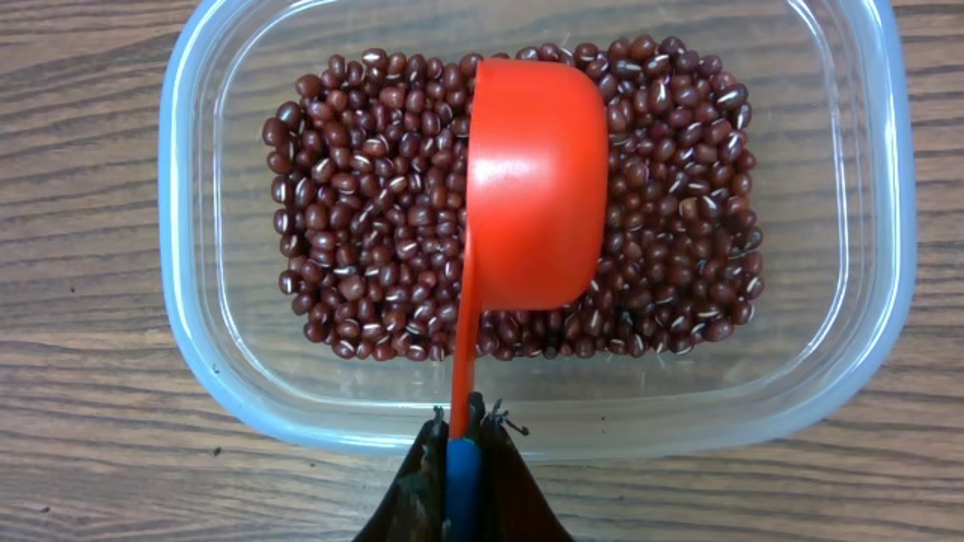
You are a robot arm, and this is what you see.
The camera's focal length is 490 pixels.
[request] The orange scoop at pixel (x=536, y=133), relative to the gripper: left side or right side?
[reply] right
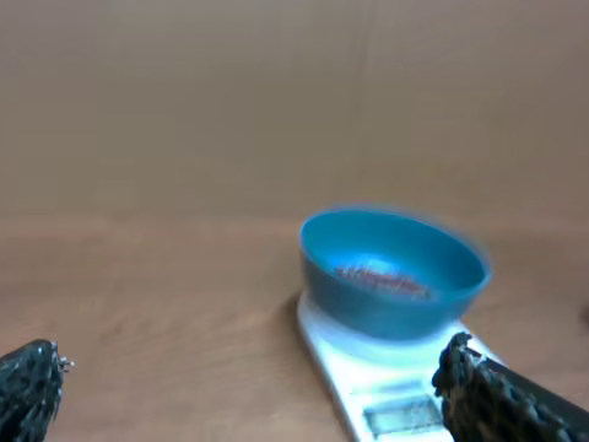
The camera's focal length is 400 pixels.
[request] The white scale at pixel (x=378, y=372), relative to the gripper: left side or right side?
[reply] right
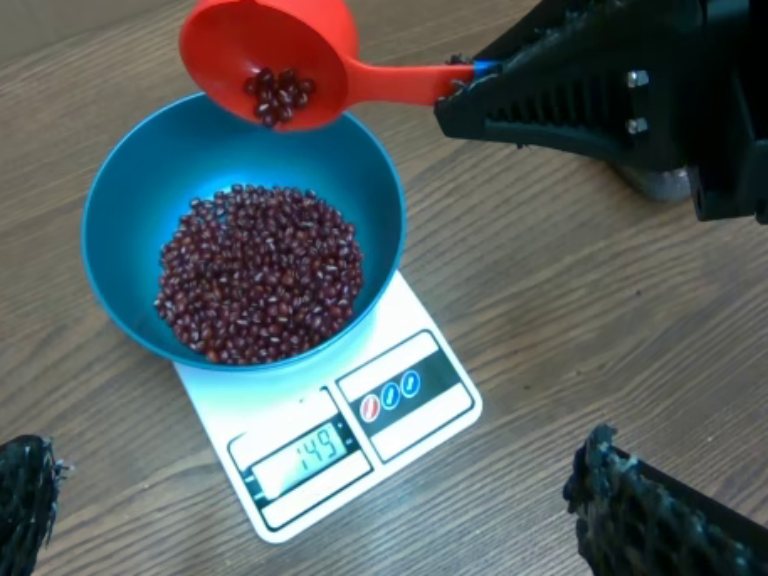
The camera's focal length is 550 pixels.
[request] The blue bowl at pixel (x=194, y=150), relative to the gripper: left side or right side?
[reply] left
